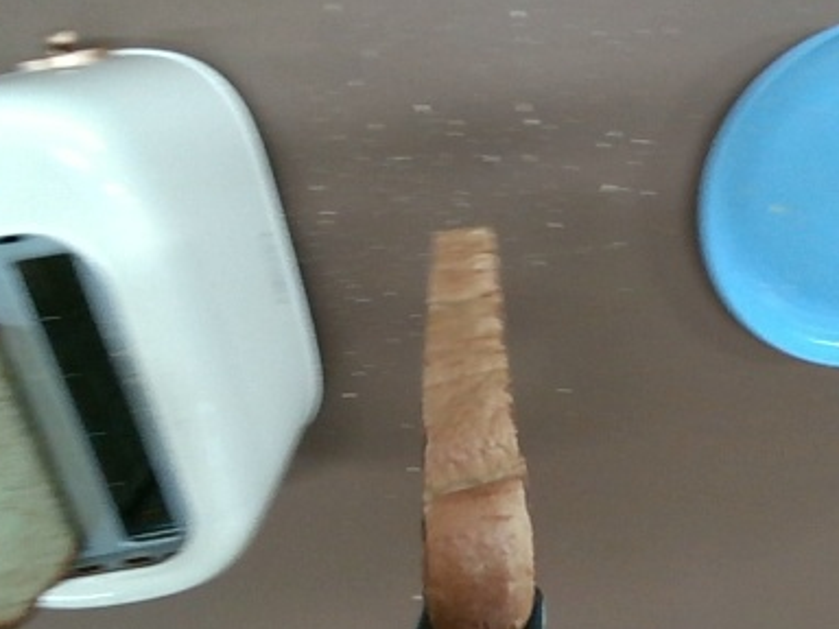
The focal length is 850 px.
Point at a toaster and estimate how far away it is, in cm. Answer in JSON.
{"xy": [81, 195], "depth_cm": 29.9}
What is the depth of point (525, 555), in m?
0.132
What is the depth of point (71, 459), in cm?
34.5
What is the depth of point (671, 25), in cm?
44.3
